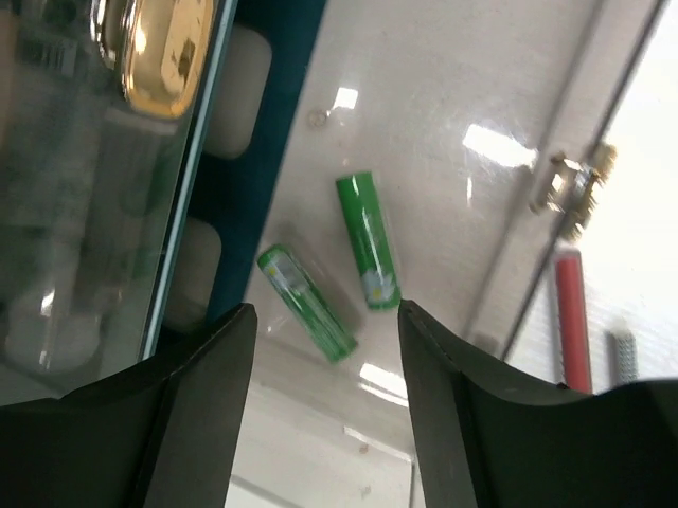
Please report the distance between the lens and the grey pencil at <623, 355>. [centimetres]
20.0
Give me the range from the camera to the red pencil at <572, 318>. [centimetres]
19.7
Estimate how far from the lens the point at <386, 162> is. [centimetres]
21.5
